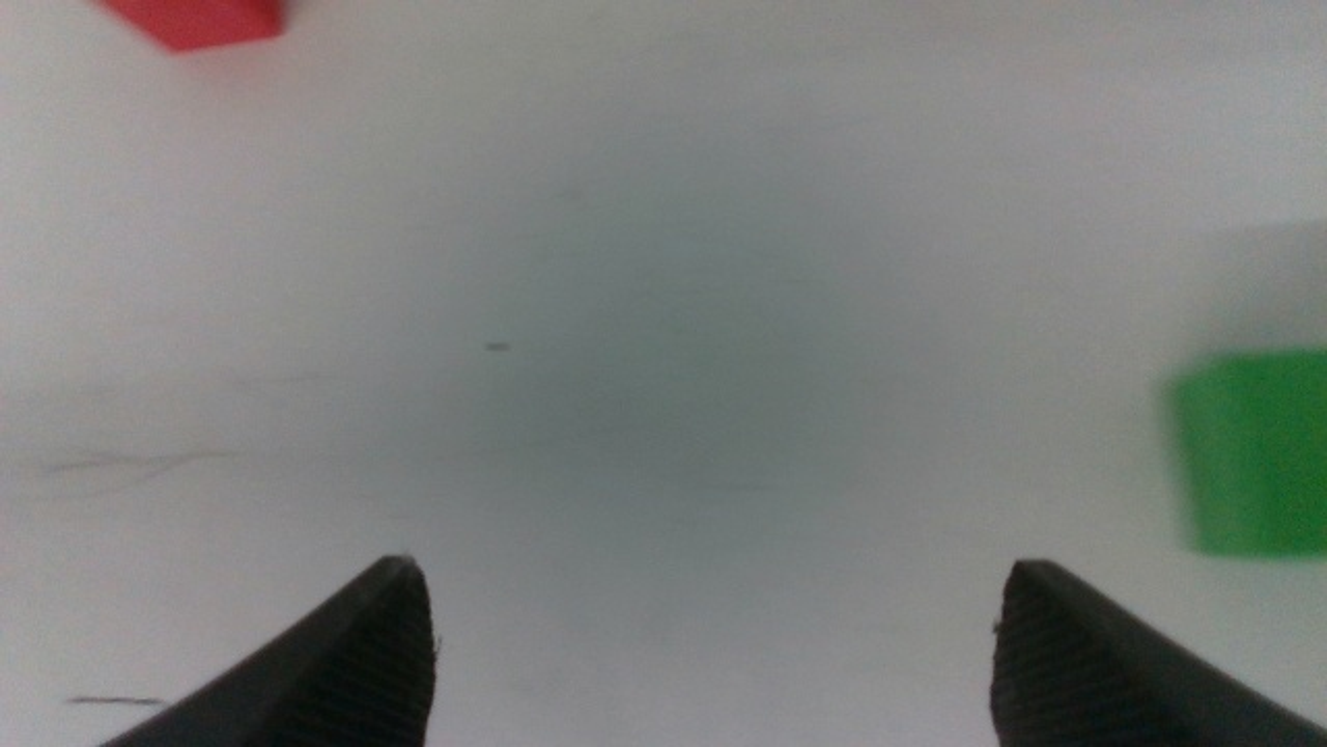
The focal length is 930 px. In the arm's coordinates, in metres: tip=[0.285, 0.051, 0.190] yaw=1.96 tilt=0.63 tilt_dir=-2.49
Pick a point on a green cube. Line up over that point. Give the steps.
Green cube: pixel (1255, 451)
Where the gripper would land: (791, 629)
Offset right in the image ≈ 0.113 m
Offset up in the image ≈ 0.042 m
Image right, in the arm's axes = (cos(yaw), sin(yaw)) = (cos(1.96), sin(1.96)) = (-0.379, 0.925)
Image up, in the arm's axes = (-sin(yaw), cos(yaw)) = (-0.925, -0.379)
Move = offset right * image right + offset up * image up = 0.113 * (-0.379, 0.925) + 0.042 * (-0.925, -0.379) = (-0.082, 0.089) m
New position = tip + move = (0.285, 0.051) + (-0.082, 0.089) = (0.203, 0.140) m
Distance to move = sqrt((-0.082)^2 + 0.089^2) = 0.121 m
Lined up already (within 0.02 m)? 0.121 >= 0.02, so no
